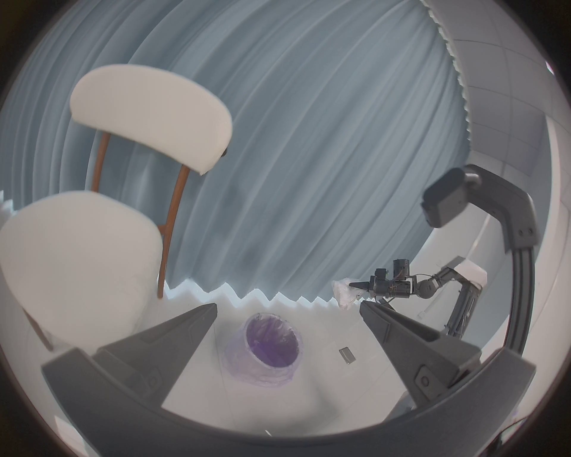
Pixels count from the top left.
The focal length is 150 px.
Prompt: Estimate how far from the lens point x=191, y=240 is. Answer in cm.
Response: 56.9 centimetres

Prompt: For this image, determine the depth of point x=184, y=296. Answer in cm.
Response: 64.8 centimetres

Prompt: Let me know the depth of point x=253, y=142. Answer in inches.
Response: 20.1 inches

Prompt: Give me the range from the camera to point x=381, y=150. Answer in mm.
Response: 670 millimetres

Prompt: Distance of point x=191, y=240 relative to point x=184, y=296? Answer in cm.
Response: 32.3 centimetres

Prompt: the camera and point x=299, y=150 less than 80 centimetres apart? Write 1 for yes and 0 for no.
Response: 1

